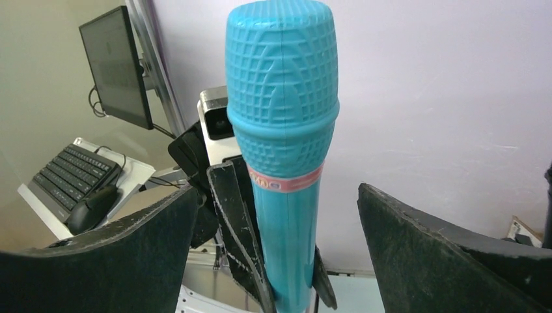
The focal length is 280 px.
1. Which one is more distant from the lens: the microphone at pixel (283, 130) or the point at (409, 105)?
The point at (409, 105)
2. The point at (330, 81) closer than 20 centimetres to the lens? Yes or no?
Yes
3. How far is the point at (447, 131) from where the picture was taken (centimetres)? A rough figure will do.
55 centimetres
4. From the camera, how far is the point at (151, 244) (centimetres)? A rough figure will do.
9 centimetres
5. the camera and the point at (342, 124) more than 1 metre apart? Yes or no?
No
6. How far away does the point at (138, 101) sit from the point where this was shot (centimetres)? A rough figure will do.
50 centimetres
